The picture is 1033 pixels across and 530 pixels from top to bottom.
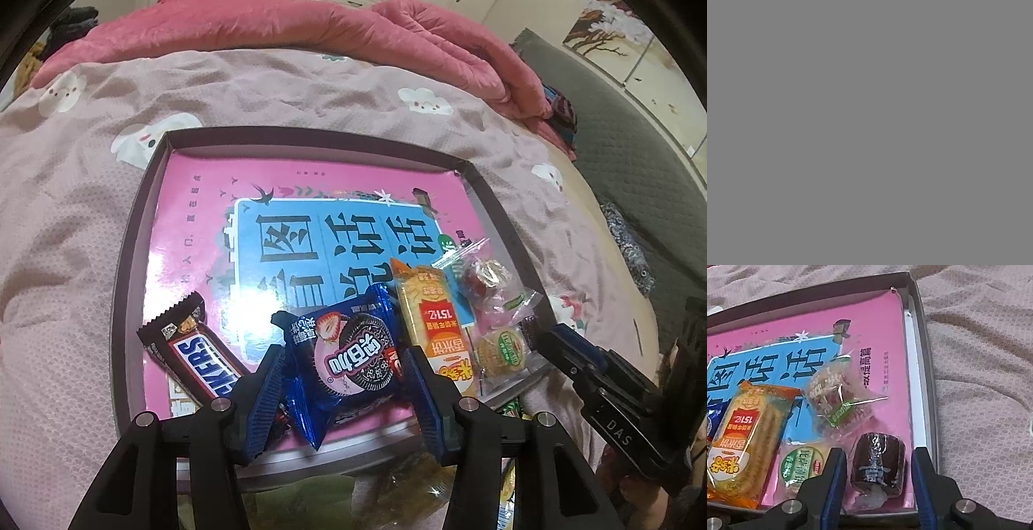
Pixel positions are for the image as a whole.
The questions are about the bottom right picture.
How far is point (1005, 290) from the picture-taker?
0.211 meters

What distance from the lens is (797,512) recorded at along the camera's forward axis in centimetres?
7.7

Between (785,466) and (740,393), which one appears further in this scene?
(740,393)

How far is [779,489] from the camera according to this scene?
0.152 m

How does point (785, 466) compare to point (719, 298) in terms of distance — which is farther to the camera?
point (719, 298)

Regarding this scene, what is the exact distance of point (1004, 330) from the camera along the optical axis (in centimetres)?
18.9

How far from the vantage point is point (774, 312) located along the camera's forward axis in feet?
0.945

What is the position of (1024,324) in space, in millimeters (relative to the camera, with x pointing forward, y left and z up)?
(194, -131, 61)

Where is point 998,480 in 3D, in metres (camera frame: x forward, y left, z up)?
(0.135, -0.073, -0.048)

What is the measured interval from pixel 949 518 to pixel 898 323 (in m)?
0.189

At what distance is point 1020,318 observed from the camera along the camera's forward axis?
0.196 metres

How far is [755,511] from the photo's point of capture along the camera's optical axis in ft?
0.418

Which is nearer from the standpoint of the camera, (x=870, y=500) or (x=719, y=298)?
(x=870, y=500)

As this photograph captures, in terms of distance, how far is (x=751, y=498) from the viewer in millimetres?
145

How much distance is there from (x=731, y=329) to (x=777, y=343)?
3.84 inches

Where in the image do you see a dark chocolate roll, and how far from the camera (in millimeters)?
[880,469], 130 millimeters

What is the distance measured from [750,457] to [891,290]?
200mm

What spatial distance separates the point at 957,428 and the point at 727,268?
1.693 ft
